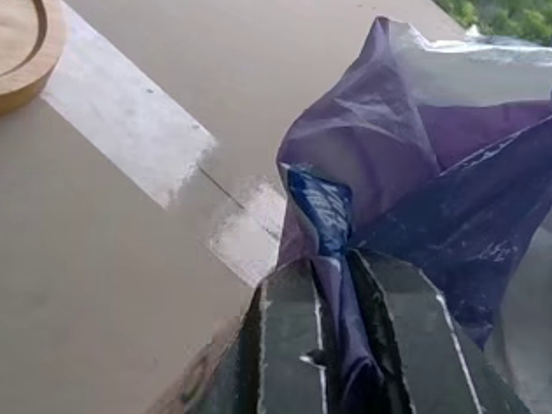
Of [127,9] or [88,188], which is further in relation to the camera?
[127,9]

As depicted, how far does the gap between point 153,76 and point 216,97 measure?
0.033 metres

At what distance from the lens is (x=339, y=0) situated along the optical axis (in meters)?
0.500

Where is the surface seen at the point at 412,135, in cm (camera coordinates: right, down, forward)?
(2.3, -1.2, 11.5)

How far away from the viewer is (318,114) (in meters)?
0.118

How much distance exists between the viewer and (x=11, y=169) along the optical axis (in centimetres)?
23.6

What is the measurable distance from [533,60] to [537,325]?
1.92 inches

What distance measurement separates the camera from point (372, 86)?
0.119 metres

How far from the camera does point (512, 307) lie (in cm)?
13.0

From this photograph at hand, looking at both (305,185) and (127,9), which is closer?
(305,185)

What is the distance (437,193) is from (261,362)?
54 mm

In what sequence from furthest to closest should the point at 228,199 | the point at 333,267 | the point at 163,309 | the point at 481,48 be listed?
the point at 228,199 → the point at 163,309 → the point at 481,48 → the point at 333,267

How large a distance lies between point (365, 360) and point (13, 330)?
153mm

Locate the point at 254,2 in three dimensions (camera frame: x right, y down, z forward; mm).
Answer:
(-13, -126, 424)

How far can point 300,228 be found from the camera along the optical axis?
0.325ft

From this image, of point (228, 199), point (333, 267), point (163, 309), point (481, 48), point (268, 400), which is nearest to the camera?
point (268, 400)

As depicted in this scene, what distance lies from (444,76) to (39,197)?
15.9 centimetres

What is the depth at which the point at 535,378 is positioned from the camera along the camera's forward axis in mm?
125

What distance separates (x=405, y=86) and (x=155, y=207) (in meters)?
0.159

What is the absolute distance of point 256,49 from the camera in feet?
1.266

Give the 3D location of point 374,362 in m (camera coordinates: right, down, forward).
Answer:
(0.010, 0.016, 0.073)

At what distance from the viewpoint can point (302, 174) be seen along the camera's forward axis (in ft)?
0.349

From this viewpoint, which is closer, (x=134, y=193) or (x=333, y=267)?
(x=333, y=267)
